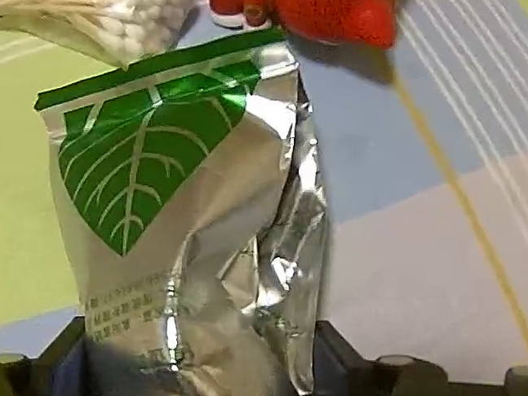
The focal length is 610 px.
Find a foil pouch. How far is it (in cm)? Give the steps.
Location: (187, 175)
Edge pixels: (81, 298), (322, 265)
Span in pixels = sqrt((322 - 81)**2 + (298 - 265)**2) = 243 px
Actual span ~ 5.6 cm
Distance from the camera = focal length * actual span / span in pixels = 610 * 5.6 / 243 = 14.1 cm
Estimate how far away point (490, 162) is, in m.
0.189
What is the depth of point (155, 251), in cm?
12.9
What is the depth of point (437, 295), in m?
0.172
